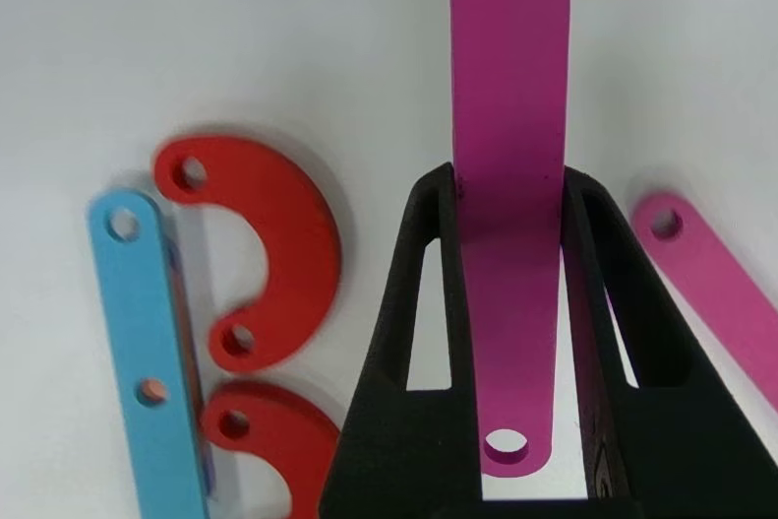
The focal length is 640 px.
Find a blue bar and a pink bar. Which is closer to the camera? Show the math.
Blue bar: at (147, 368), depth ≈ 18.3 cm
Pink bar: at (508, 62), depth ≈ 11.1 cm
Compare the depths: 11.1 < 18.3
Answer: pink bar
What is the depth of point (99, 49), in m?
0.179
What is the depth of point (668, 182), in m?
0.180
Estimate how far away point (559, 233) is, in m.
0.123
